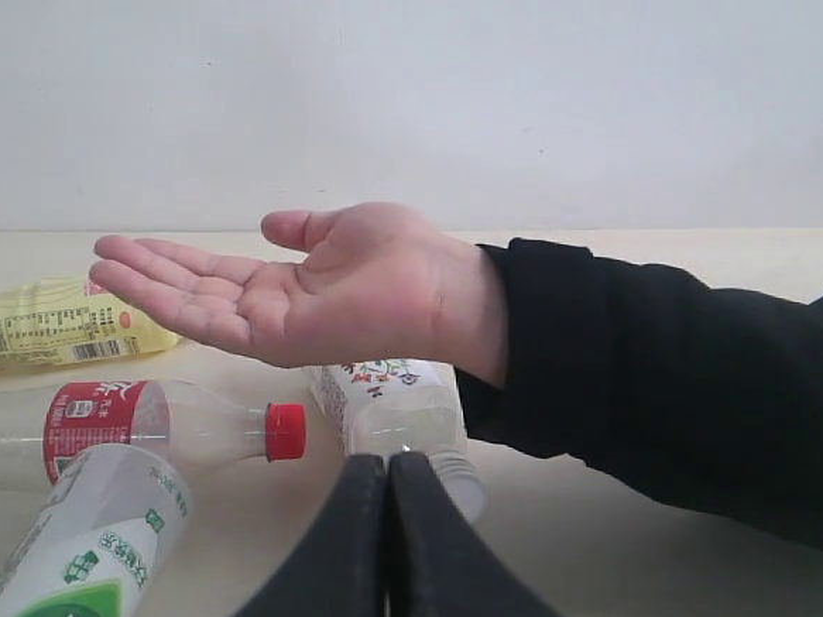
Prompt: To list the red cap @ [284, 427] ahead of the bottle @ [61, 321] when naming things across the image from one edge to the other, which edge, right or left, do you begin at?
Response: right

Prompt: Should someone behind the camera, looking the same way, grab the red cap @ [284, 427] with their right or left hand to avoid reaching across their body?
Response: left

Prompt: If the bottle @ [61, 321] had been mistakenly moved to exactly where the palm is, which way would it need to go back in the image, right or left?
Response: left

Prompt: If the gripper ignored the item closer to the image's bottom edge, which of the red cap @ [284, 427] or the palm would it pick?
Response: the palm

